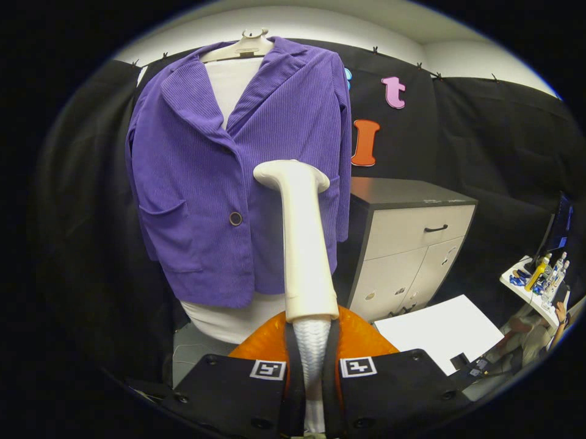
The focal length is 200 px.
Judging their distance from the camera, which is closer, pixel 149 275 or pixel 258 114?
pixel 258 114

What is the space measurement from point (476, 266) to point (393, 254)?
1160 mm

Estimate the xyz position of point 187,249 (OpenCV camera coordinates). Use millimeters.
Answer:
(-196, 60, 327)

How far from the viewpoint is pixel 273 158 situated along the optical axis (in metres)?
0.33

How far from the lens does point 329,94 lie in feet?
1.04

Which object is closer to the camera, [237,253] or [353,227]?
[237,253]

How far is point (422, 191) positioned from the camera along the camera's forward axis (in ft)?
1.91

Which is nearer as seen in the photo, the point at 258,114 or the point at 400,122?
the point at 258,114

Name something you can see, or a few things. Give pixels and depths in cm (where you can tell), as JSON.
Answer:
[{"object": "purple jacket", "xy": [212, 183], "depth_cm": 31.1}, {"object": "garment steamer", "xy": [306, 244]}]

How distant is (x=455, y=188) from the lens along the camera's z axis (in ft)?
3.57

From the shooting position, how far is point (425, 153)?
1127 mm

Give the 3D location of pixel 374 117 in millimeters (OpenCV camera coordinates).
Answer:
(473, -727, 997)

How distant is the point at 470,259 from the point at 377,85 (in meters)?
1.54

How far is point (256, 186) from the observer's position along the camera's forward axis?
32.7 centimetres

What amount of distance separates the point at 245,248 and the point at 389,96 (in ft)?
4.41

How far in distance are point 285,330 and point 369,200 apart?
0.39m

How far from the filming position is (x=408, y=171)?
116.6cm

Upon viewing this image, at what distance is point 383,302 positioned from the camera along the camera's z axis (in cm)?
62.6
